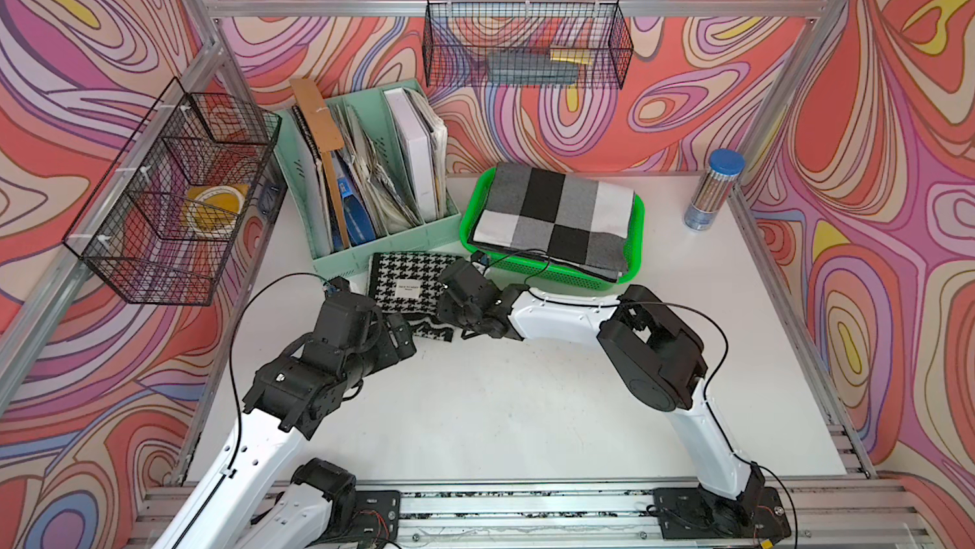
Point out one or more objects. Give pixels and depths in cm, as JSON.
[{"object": "brown cardboard folder", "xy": [330, 141], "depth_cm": 81.2}, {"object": "clear tube with blue cap", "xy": [725, 165], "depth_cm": 98.0}, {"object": "white binder", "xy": [393, 214], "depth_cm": 105.5}]
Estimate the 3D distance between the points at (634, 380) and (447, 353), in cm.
45.8
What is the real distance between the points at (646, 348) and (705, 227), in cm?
62.4
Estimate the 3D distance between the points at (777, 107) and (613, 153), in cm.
37.3
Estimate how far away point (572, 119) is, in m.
1.144
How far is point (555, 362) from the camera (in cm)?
91.4
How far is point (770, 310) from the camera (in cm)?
98.8
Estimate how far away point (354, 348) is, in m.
0.580
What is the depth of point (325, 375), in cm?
52.8
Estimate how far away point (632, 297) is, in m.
0.582
